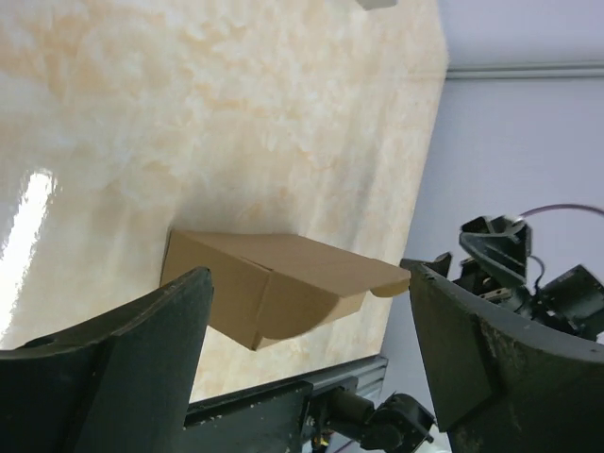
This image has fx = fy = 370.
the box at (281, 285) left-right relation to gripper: Left
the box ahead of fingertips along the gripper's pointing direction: 3cm
